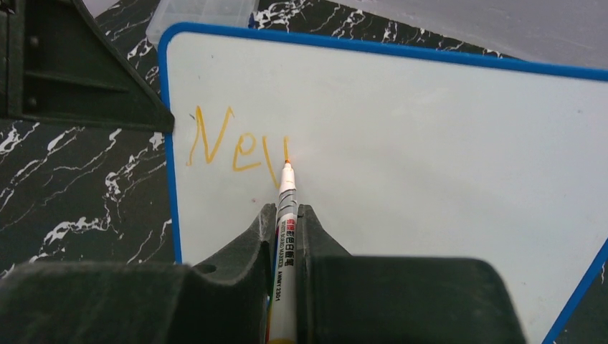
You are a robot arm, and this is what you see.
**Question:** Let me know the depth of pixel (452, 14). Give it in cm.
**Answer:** around 45cm

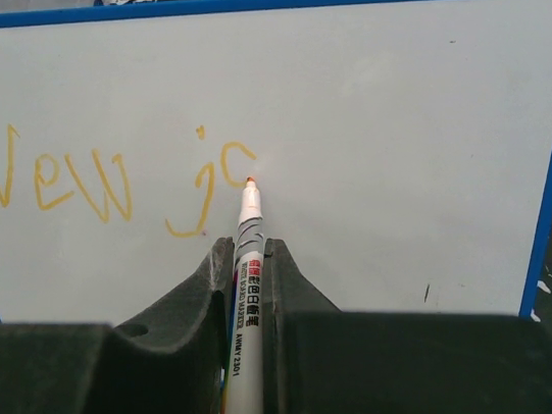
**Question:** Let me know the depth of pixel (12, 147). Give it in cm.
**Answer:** around 20cm

